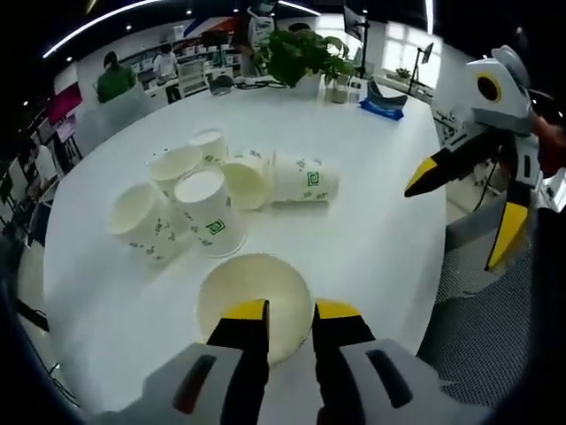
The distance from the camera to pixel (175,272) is 19 centimeters.
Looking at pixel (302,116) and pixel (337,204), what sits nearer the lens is pixel (337,204).
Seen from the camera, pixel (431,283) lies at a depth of 18 centimeters.
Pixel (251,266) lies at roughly 11 centimeters from the camera.
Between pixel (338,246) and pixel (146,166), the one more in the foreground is pixel (338,246).
